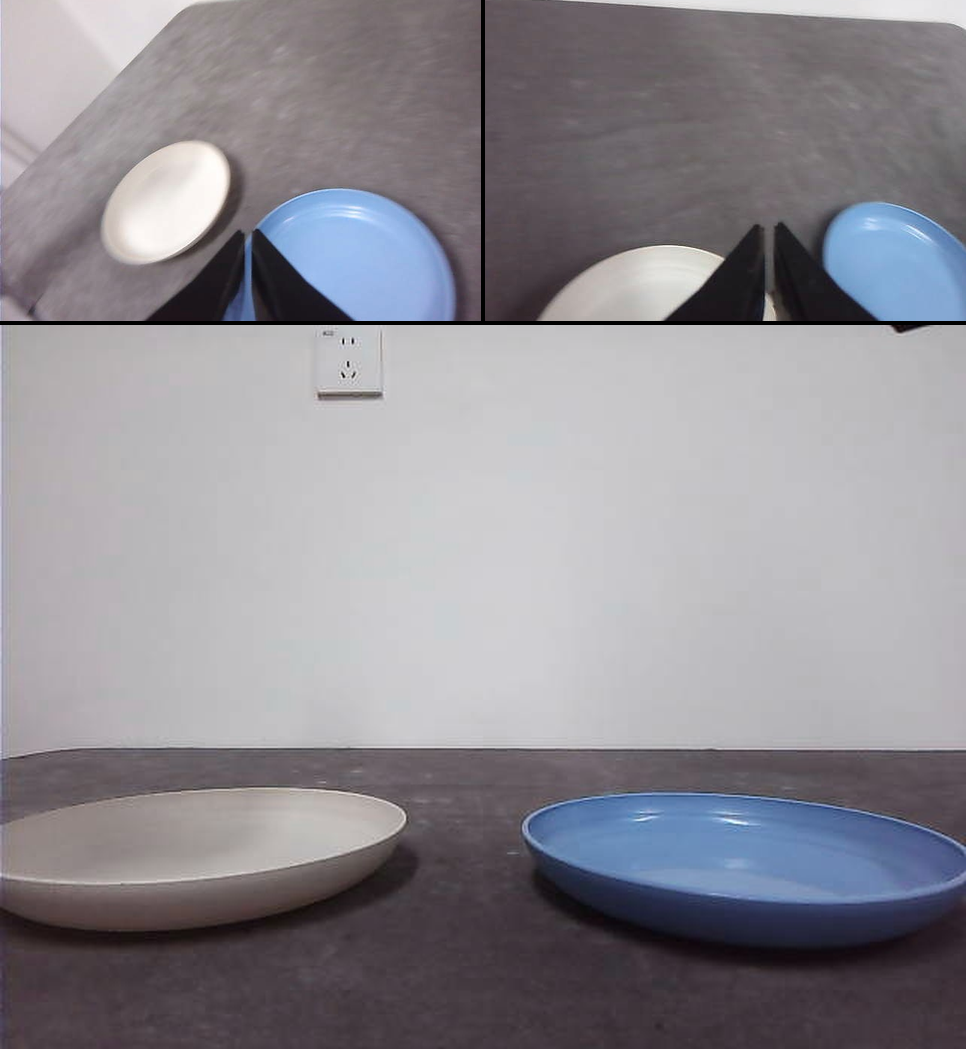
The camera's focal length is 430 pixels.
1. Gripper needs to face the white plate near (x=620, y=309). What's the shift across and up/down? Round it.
13 centimeters left and 20 centimeters down, then it's aligned.
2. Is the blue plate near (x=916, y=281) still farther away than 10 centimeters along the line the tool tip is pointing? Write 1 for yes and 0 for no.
1
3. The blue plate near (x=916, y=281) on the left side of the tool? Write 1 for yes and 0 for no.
0
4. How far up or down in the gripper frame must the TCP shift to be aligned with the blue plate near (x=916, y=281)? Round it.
You need 25 centimeters down.
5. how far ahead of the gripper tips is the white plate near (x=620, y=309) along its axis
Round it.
19 centimeters in the pointing direction.
